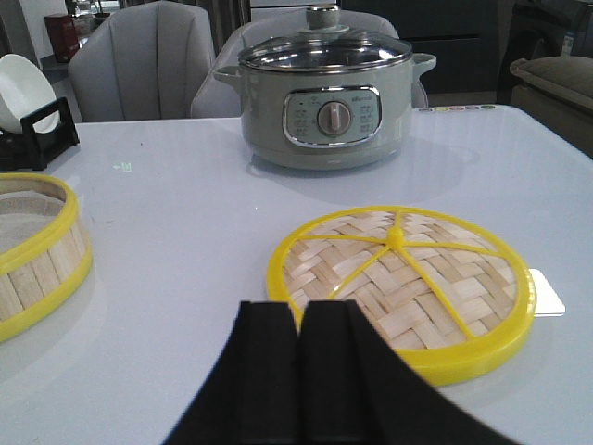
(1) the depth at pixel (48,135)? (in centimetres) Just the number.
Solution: 70.8
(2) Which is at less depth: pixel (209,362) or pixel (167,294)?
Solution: pixel (209,362)
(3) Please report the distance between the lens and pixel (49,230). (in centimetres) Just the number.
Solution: 38.6
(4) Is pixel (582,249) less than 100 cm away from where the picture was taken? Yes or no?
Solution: Yes
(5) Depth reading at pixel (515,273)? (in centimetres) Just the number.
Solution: 37.2
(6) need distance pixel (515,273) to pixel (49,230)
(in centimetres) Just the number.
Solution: 38.6
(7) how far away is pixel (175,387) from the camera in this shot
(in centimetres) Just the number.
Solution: 31.5
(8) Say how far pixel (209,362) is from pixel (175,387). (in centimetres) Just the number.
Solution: 3.0
